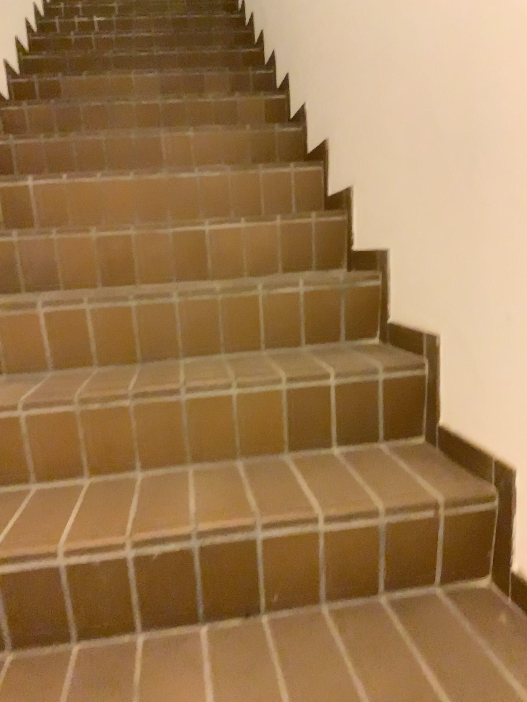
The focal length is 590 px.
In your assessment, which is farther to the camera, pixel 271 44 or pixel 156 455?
pixel 271 44

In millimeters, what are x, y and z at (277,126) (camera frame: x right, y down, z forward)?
(60, -867, 2340)

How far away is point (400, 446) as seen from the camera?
1278 mm

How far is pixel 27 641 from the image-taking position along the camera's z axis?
979 millimetres

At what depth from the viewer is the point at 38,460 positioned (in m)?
1.18

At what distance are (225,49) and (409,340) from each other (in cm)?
227

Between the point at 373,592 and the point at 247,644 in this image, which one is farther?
the point at 373,592

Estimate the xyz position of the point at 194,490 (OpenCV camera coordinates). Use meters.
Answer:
(-0.13, 0.28, 1.09)

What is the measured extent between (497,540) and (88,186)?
5.43ft

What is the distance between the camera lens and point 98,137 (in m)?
2.29

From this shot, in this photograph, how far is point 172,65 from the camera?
2834 mm

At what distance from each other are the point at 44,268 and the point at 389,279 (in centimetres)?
98

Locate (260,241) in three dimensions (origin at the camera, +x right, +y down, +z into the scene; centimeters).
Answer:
(0, -30, 174)

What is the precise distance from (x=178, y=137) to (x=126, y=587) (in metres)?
1.74

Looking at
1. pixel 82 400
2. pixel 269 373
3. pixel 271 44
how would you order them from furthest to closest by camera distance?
pixel 271 44 → pixel 269 373 → pixel 82 400

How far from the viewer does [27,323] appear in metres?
1.44

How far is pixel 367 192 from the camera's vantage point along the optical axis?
1635mm

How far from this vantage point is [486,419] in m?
1.02

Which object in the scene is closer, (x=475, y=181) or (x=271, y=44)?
(x=475, y=181)

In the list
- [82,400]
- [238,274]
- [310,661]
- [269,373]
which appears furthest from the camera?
[238,274]

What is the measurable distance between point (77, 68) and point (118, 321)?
1899 mm

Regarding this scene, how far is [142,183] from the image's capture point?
6.59 feet

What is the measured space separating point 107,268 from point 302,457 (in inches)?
33.4
